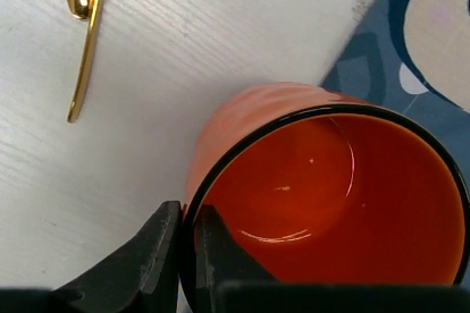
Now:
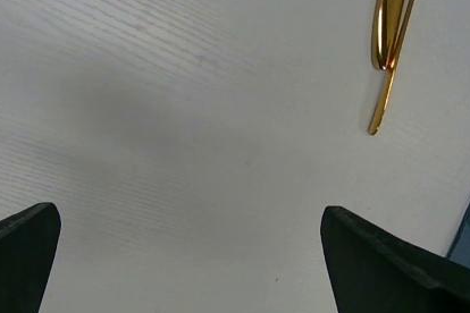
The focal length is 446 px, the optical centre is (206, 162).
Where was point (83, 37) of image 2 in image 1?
out of view
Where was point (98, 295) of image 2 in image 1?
out of view
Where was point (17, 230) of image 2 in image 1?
on the gripper
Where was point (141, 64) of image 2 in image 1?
out of view
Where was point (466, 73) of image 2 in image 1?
[217, 45]
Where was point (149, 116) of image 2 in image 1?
out of view
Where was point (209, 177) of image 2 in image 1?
out of view
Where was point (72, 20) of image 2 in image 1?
out of view
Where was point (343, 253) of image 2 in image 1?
on the gripper
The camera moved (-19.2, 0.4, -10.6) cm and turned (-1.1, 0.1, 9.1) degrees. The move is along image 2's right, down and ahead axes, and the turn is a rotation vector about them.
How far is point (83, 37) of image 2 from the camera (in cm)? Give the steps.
In image 1: out of view, so can't triangulate
Estimated depth ≈ 25.8 cm
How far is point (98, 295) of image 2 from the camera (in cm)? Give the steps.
In image 1: out of view, so can't triangulate
Estimated depth ≈ 29.7 cm
